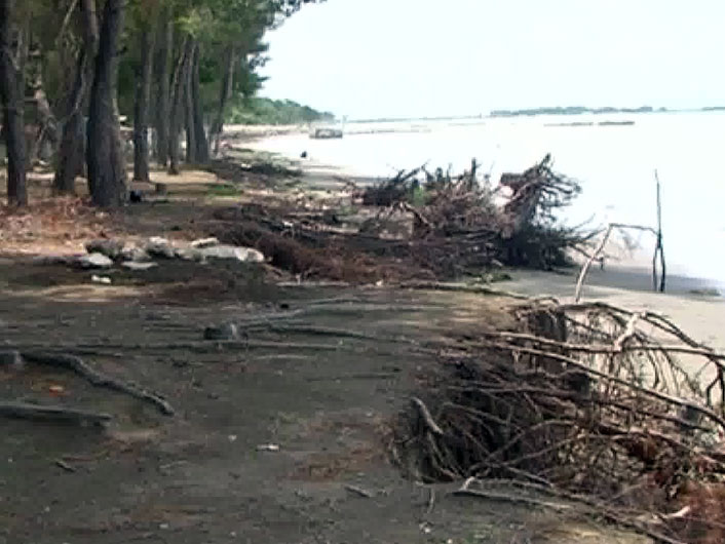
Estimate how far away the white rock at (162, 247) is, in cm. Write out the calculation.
Opposite edges: (145, 245), (175, 250)
Actual size ≈ 36.0 cm
Size in the image = √((175 − 145)² + (250 − 245)²) = 30 px
Focal length ≈ 1300 px
Depth = focal length × actual size ÷ size in the image = 1300 × 36.0 ÷ 30 = 1560.0 cm
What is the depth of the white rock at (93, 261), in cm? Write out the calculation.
Opposite edges: (77, 260), (112, 260)
Actual size ≈ 38.0 cm
Size in the image = 112 − 77 = 35 px
Depth = focal length × actual size ÷ size in the image = 1300 × 38.0 ÷ 35 = 1411.4 cm
